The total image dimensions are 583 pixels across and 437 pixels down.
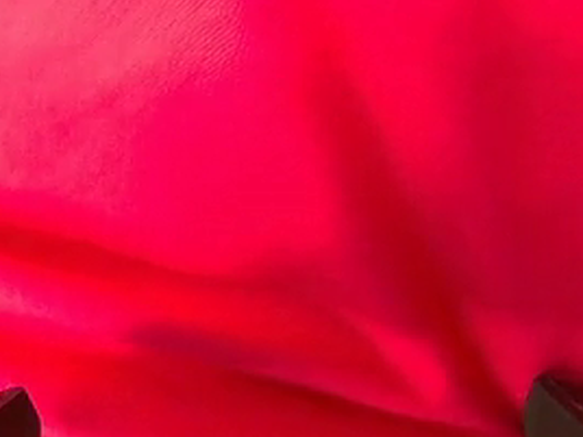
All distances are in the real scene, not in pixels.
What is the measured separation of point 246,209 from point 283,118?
0.02 metres

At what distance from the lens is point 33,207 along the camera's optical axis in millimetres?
161

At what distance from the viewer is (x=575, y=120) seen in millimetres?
114

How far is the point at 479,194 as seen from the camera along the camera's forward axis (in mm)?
122

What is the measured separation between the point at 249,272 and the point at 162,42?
0.04 m

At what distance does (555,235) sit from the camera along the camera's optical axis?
4.71 inches

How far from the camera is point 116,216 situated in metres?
0.15

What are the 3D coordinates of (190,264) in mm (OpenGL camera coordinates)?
(-17, -8, -142)

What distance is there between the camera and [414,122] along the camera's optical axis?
0.12 meters

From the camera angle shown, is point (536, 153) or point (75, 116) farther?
point (75, 116)

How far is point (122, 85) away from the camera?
147 millimetres

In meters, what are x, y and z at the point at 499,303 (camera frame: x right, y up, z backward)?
(0.031, -0.013, -0.127)

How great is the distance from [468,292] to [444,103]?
1.13 inches

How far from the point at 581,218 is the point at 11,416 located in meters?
0.09

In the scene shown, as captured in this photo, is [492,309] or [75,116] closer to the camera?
[492,309]

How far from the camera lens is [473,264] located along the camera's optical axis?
0.13m

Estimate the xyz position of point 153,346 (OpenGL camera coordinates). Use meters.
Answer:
(-0.026, -0.025, -0.163)

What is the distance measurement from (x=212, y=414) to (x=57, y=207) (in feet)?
0.15

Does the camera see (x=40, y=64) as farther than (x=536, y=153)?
Yes

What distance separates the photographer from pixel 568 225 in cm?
11.8
